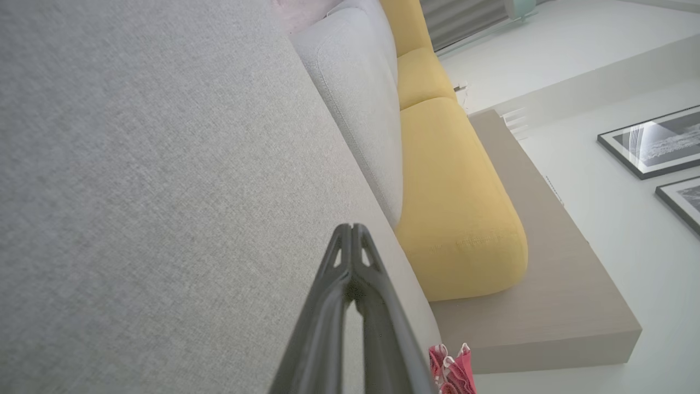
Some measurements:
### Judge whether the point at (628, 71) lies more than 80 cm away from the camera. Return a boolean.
true

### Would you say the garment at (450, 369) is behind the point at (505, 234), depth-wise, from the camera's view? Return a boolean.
false

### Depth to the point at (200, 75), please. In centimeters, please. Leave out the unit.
19.4

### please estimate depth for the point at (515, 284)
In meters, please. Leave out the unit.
0.911

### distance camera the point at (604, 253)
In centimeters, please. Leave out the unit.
108.1

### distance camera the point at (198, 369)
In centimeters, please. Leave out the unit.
14.8

